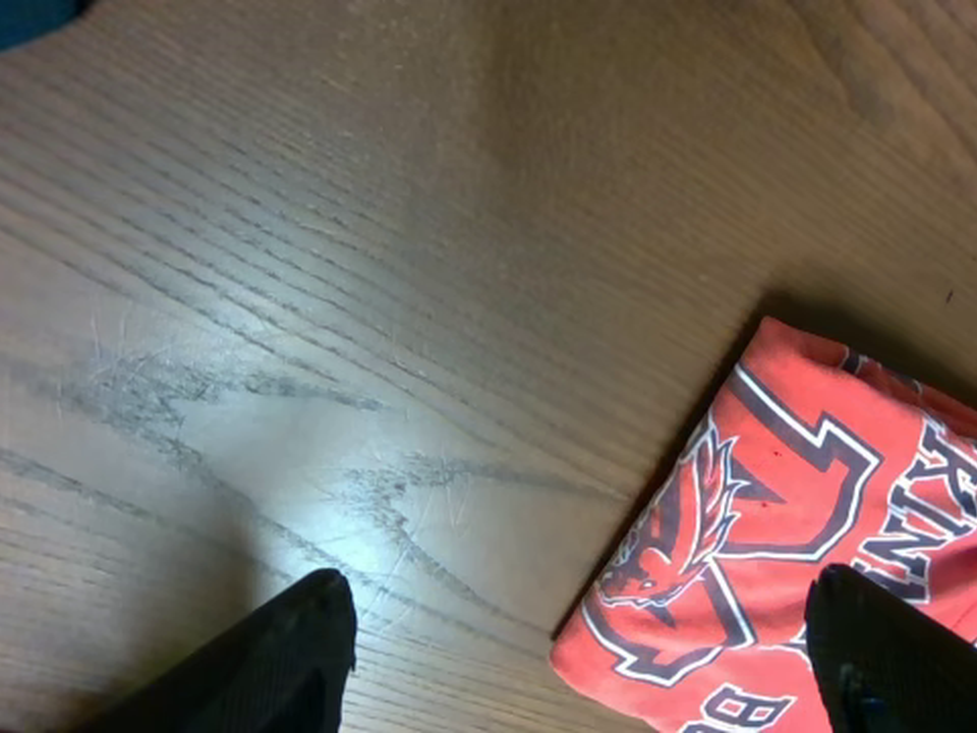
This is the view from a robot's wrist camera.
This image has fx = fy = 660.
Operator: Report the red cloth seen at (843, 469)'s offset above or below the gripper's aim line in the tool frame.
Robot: Shift 8 cm down.
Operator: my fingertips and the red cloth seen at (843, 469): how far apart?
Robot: I estimate 19 cm.
